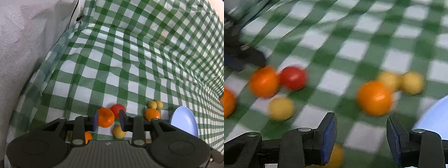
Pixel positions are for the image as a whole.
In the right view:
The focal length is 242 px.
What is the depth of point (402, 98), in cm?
27.3
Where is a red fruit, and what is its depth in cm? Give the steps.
Pixel: (294, 78)
Edge pixels: (293, 65), (293, 91)
Apparent size = 91 - 65 = 26 px
Actual size ≈ 3.0 cm
Distance from the camera = focal length × actual size / apparent size = 242 × 3.0 / 26 = 27.9 cm
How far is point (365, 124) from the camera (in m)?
0.249
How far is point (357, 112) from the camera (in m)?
0.260
